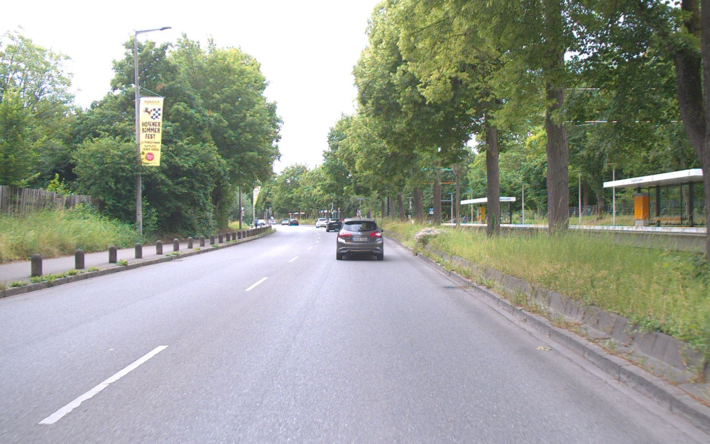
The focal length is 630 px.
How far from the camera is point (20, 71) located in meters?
36.6

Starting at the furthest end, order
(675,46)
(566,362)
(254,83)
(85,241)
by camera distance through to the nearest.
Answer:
(254,83) → (85,241) → (675,46) → (566,362)

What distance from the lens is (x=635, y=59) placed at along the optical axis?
11164mm

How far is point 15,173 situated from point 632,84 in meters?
23.6

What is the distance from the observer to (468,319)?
393 inches

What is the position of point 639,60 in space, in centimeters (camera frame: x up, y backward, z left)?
(273, -1112, -506)

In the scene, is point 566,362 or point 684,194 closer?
point 566,362

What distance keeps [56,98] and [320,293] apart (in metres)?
32.1

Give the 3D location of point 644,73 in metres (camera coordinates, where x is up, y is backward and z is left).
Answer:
(2.54, -11.19, -5.18)

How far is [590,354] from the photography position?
23.4 feet

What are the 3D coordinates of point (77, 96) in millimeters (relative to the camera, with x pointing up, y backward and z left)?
(7176, -38186, 16690)

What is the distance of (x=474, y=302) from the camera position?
11.9m

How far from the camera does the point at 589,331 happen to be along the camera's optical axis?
25.1 ft

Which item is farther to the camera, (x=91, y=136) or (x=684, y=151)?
(x=684, y=151)

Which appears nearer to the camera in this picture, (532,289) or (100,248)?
(532,289)

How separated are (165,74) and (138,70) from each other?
21.4 feet

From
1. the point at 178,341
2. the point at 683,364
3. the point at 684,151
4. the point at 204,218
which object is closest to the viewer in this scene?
the point at 683,364

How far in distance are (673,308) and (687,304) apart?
308 millimetres

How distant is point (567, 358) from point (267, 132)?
159ft

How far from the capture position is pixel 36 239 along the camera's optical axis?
2257cm

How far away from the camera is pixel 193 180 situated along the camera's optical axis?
39.4 m

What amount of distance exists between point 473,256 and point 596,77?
20.7ft

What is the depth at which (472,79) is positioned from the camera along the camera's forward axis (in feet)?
70.5
